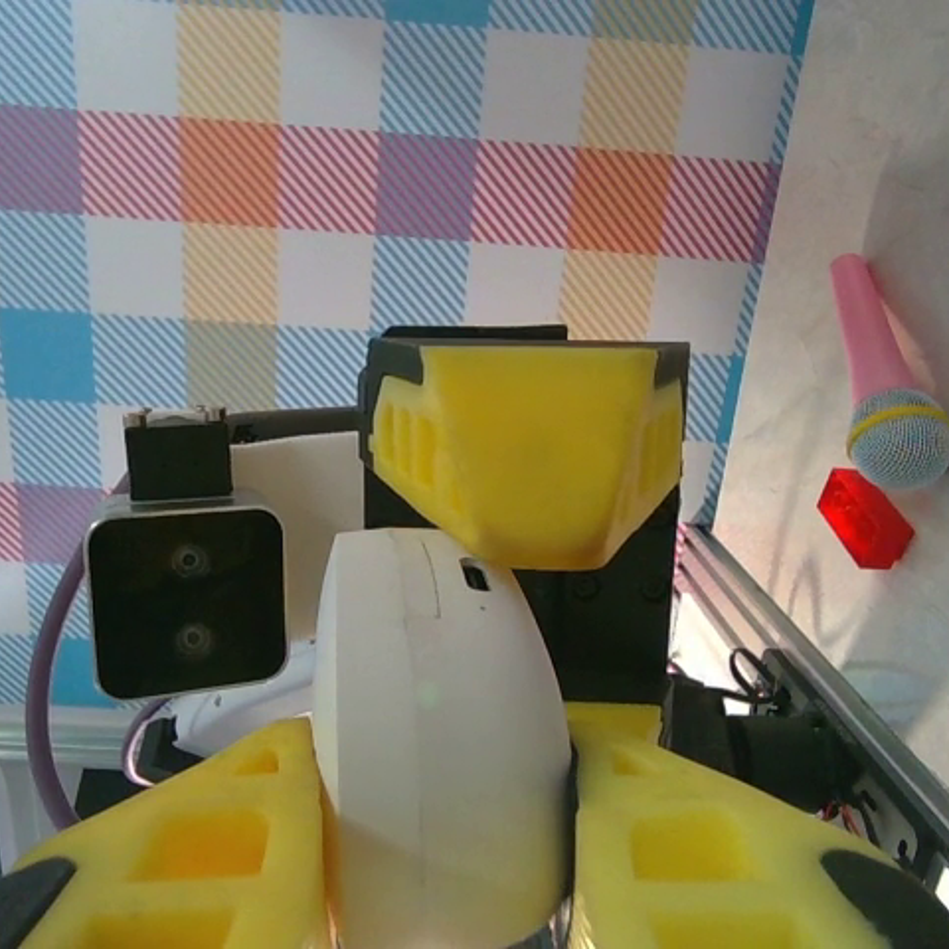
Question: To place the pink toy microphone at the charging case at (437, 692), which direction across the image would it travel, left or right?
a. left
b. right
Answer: a. left

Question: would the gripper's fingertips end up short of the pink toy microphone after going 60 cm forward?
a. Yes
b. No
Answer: b. No

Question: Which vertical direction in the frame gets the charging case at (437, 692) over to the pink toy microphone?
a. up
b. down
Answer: a. up

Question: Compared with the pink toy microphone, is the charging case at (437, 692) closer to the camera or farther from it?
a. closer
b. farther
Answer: a. closer

